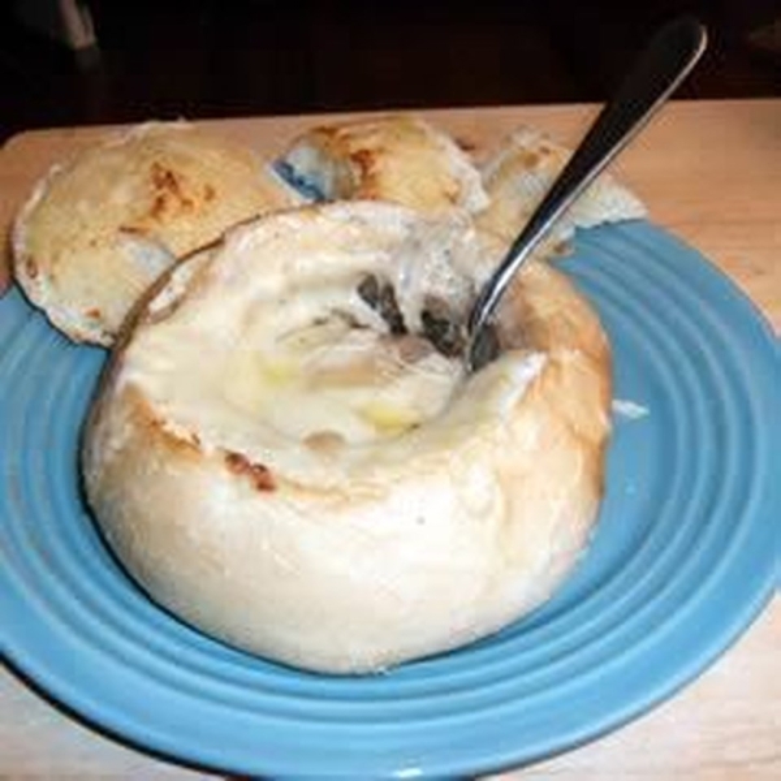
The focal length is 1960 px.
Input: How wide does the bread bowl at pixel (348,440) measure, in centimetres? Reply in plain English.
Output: The width across the bread bowl at pixel (348,440) works out to 14.2 centimetres.
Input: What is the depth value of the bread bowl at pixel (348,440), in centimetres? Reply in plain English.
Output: The camera sees the bread bowl at pixel (348,440) at a depth of 53.7 centimetres.
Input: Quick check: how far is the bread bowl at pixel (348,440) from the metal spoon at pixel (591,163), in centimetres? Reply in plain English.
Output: The direct distance between the bread bowl at pixel (348,440) and the metal spoon at pixel (591,163) works out to 13.6 centimetres.
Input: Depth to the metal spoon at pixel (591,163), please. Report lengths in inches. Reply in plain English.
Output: Measured from the camera, the metal spoon at pixel (591,163) is 24.1 inches away.
